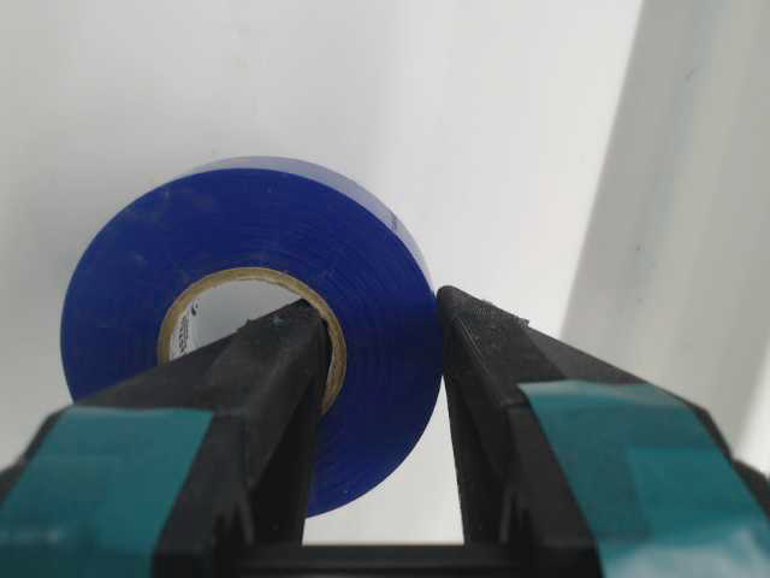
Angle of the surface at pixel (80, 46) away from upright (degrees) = 90°
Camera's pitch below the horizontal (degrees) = 79°
